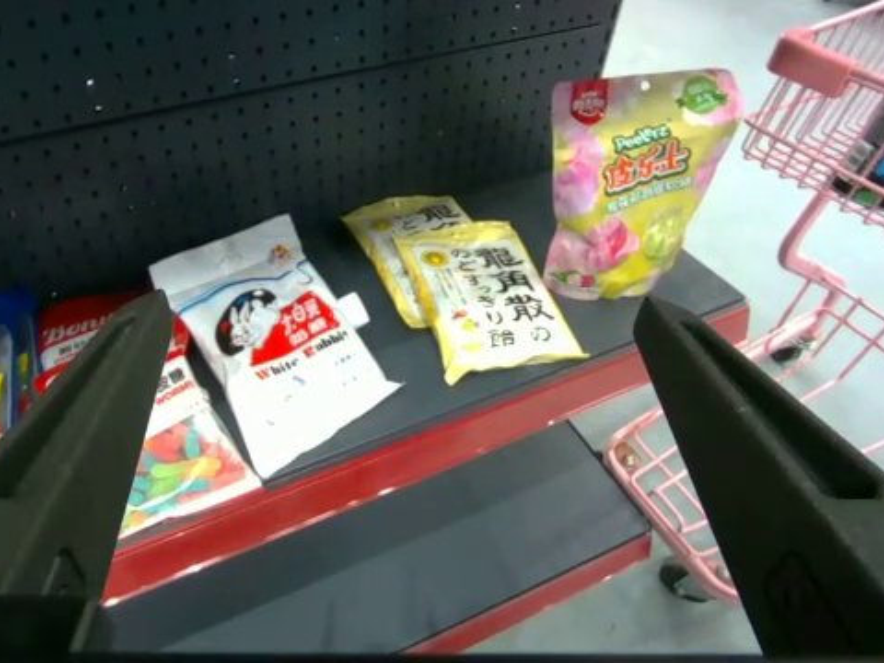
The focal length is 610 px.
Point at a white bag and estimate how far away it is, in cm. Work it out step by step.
Position in the image: (295, 367)
Edges: (213, 369), (330, 293)
Size in pixels = sqrt((330 - 213)**2 + (369 - 293)**2) = 140 px
Real size ~ 11.9 cm
Distance from the camera = focal length * real size / size in pixels = 610 * 11.9 / 140 = 51.9 cm
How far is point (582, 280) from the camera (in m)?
0.570
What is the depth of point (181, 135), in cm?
53.3
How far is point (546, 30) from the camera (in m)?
0.619
